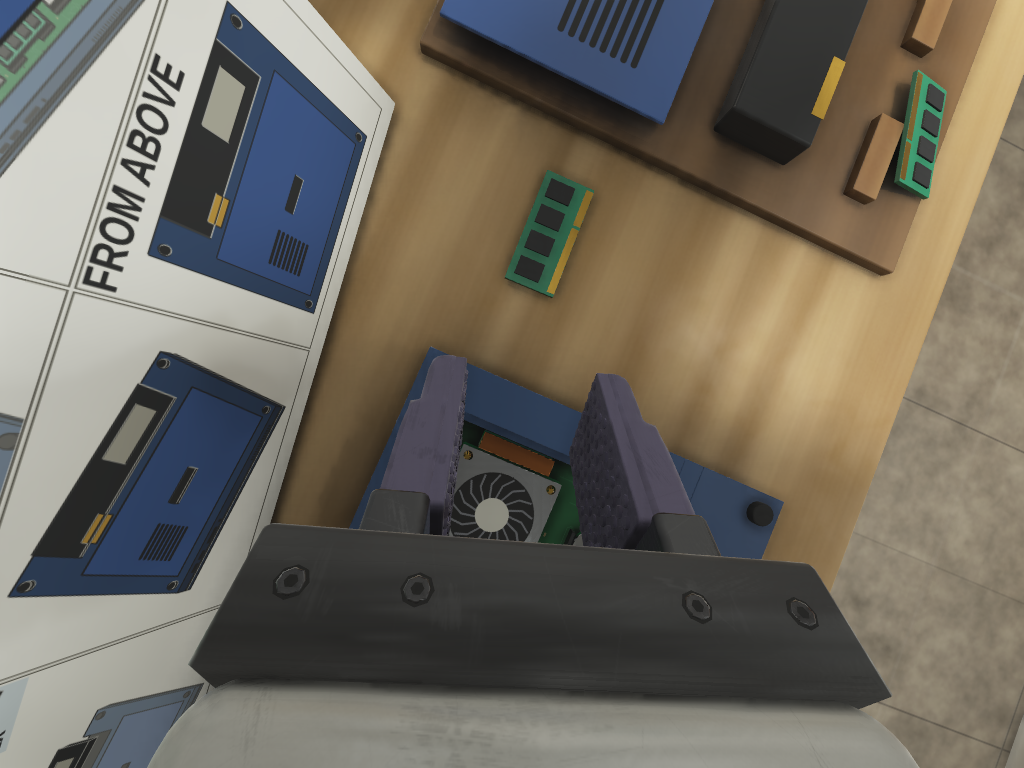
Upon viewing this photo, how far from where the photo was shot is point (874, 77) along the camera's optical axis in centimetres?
23.7

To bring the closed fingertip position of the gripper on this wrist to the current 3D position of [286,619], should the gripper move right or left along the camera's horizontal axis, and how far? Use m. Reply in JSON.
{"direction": "left", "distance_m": 0.034}

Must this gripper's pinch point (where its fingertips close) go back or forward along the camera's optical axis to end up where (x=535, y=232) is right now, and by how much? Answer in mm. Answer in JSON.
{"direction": "forward", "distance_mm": 91}

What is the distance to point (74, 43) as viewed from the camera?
11.3cm

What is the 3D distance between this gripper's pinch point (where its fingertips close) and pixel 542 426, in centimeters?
6.8

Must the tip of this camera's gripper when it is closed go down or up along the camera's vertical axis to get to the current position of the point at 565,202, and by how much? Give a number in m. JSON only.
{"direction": "up", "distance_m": 0.113}

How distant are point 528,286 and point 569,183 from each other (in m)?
0.065

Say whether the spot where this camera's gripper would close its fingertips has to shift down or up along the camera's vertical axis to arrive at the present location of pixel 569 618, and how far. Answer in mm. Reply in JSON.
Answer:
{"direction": "down", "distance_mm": 26}

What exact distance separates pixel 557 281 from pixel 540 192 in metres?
0.052

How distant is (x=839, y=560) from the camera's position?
0.242 metres

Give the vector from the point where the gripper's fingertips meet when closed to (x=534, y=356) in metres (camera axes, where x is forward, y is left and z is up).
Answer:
(0.094, -0.009, 0.025)

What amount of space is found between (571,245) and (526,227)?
2.8cm

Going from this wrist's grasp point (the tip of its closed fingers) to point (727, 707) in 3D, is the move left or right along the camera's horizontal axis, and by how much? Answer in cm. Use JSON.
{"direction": "right", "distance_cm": 2.5}

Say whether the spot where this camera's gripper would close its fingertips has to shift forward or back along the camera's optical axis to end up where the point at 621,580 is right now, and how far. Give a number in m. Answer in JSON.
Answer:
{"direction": "back", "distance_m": 0.069}

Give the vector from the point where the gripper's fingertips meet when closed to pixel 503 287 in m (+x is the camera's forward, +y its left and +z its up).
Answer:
(0.093, 0.009, 0.064)

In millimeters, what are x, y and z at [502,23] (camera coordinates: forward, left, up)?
(202, 5, 188)

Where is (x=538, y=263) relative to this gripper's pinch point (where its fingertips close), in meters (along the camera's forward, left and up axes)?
(0.091, -0.011, 0.077)

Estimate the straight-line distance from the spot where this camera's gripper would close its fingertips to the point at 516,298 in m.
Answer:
0.110

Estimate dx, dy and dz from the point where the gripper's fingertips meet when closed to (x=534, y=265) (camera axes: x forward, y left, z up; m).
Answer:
(0.091, -0.009, 0.076)

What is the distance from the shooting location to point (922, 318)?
24.8 cm
